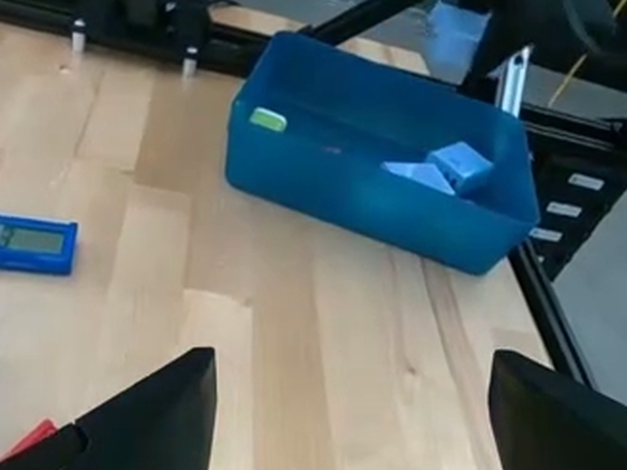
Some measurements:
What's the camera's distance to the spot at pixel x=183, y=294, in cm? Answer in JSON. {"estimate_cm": 40.9}
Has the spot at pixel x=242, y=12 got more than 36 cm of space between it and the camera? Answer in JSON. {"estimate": true}
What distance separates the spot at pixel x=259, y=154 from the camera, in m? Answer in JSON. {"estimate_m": 0.483}
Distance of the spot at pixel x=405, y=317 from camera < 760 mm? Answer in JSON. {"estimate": true}
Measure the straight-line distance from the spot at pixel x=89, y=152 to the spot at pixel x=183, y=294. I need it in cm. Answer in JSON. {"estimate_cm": 15.9}
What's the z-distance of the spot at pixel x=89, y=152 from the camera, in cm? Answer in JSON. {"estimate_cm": 48.8}
